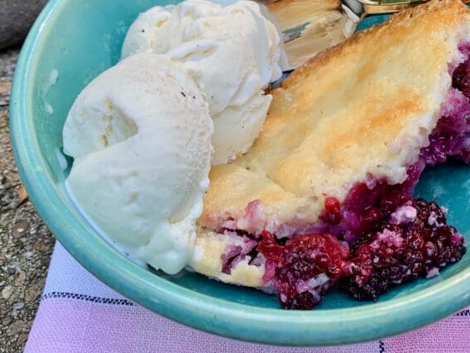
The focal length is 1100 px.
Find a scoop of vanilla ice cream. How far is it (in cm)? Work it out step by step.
Pixel: (142, 157)
Endpoints: (133, 55), (154, 267)
Size in the image = sqrt((154 - 133)^2 + (267 - 55)^2) = 213 px
Physical size: about 5.5 cm
Distance from the camera = focal length * physical size / size in the image = 1100 * 5.5 / 213 = 28.4 cm
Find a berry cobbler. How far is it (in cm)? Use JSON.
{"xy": [354, 165], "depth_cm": 29.2}
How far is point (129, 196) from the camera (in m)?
0.28
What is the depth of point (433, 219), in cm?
28.8
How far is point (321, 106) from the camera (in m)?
0.32
